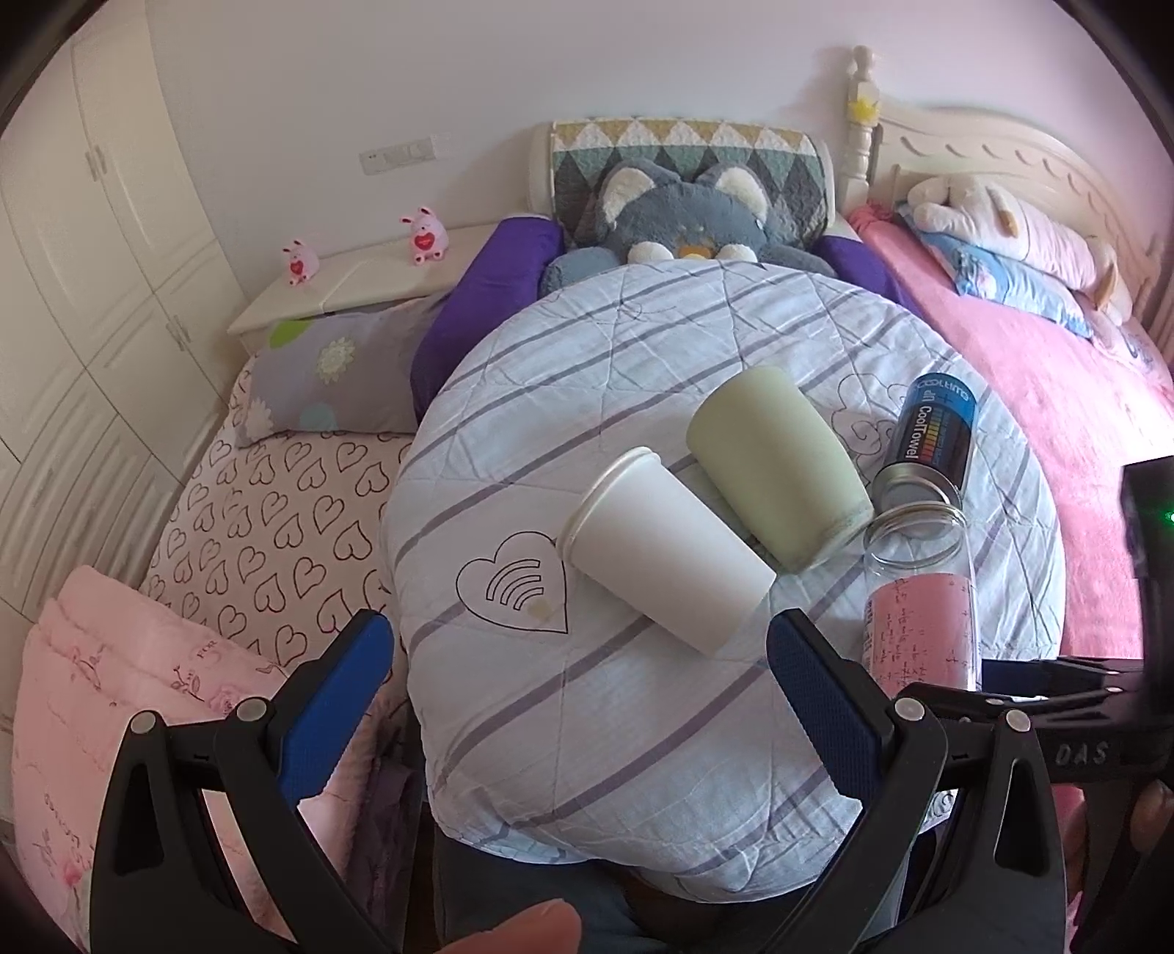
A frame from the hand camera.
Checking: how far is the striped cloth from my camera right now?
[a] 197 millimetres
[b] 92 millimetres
[a] 197 millimetres

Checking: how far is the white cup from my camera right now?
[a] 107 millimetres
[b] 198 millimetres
[b] 198 millimetres

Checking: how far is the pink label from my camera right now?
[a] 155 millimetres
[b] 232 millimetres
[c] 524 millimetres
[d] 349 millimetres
[a] 155 millimetres

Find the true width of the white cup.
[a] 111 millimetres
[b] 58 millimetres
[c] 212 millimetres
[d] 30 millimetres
[b] 58 millimetres

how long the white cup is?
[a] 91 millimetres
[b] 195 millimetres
[a] 91 millimetres

